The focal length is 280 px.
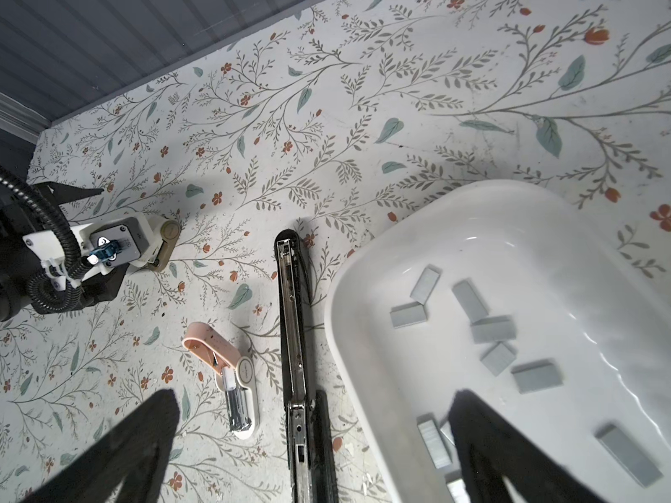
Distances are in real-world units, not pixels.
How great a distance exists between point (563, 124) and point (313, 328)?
26.3 cm

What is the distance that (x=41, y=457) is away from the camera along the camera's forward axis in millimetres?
342

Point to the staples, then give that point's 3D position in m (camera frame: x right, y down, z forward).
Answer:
(492, 327), at (0.114, 0.052, 0.218)

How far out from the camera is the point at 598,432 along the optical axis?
19.0cm

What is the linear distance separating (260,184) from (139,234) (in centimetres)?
13.7

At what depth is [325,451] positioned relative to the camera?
9.07 inches

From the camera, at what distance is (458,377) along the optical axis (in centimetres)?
21.9

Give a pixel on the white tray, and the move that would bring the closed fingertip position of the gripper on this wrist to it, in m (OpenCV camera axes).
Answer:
(580,269), offset (0.157, -0.038, 0.089)

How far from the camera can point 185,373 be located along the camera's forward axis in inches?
11.89

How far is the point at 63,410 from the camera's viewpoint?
0.35 metres

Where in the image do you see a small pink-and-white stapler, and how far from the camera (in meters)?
(232, 378), 0.262 meters

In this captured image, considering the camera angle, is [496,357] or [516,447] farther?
[496,357]

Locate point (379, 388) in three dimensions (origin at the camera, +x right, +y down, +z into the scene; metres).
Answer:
(0.031, 0.093, 0.211)

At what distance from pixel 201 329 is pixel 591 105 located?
0.36 meters

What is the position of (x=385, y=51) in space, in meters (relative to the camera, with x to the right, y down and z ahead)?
(0.054, -0.207, 0.310)

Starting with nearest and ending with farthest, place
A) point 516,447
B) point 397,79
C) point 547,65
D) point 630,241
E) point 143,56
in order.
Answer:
point 516,447 < point 630,241 < point 547,65 < point 397,79 < point 143,56

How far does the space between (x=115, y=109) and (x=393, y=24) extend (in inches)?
18.93

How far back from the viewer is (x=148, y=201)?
1.264 feet

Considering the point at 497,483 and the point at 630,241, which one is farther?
the point at 630,241

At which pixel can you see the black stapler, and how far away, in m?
(290, 313), 0.249 m

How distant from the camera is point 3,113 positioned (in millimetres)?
525
